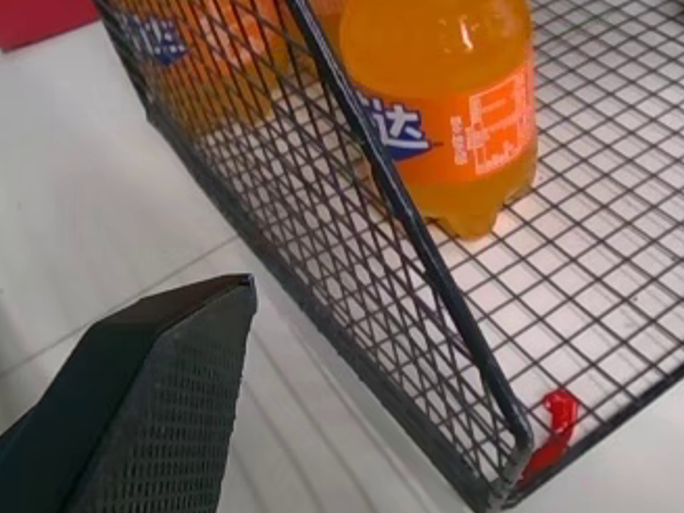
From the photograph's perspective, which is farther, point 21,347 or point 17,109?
point 17,109

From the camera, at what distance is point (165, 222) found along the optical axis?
330mm

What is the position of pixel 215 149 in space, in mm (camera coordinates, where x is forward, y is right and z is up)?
(323, -48, 42)

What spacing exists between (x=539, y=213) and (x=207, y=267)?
122mm

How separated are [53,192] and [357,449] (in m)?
0.189

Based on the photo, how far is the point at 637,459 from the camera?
217 mm

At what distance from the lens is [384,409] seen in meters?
0.248

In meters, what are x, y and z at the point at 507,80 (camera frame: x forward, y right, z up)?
(0.244, 0.050, 0.054)

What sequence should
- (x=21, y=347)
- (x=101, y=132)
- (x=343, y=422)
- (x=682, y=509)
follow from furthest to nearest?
1. (x=101, y=132)
2. (x=21, y=347)
3. (x=343, y=422)
4. (x=682, y=509)

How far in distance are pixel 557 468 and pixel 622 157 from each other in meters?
0.133

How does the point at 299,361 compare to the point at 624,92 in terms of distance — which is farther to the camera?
the point at 624,92

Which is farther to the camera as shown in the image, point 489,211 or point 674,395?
point 489,211

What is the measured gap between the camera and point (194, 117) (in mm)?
328

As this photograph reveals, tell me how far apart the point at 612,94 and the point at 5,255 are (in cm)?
25.0

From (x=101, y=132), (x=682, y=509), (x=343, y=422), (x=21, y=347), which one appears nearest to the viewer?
(x=682, y=509)

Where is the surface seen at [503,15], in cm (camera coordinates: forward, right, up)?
(23.6, 4.8, 7.1)

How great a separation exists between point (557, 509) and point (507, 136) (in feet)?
0.373

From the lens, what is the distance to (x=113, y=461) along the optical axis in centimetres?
6.9

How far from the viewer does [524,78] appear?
249 mm

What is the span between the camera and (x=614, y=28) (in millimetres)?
358

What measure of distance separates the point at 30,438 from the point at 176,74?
0.887 feet

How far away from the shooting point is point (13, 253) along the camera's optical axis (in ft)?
1.104

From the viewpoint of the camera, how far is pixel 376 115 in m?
0.254
